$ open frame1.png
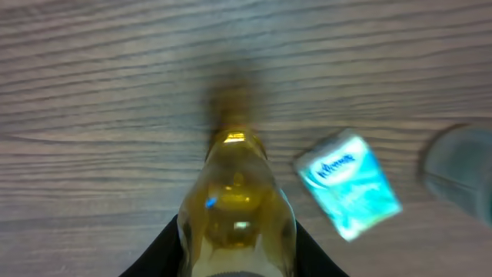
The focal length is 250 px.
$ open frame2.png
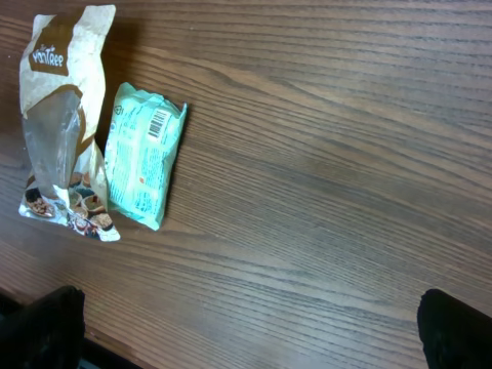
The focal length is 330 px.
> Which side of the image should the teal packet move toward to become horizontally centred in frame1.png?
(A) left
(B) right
A
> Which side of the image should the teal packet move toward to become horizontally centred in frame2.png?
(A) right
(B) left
A
